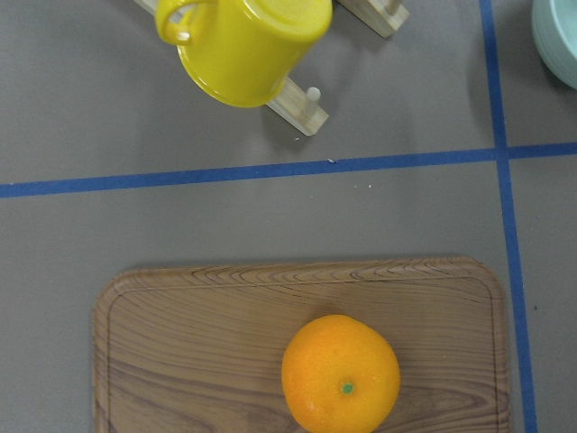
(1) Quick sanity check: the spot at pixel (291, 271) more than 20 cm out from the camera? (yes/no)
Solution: yes
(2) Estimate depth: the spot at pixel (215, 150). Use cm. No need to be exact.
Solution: approx. 32 cm
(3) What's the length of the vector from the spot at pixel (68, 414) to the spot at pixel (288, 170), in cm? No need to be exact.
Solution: approx. 24 cm
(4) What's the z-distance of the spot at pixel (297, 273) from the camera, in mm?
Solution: approx. 307 mm
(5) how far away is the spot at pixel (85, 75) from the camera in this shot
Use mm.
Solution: approx. 320 mm
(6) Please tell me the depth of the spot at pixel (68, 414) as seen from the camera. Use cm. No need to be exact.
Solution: approx. 31 cm
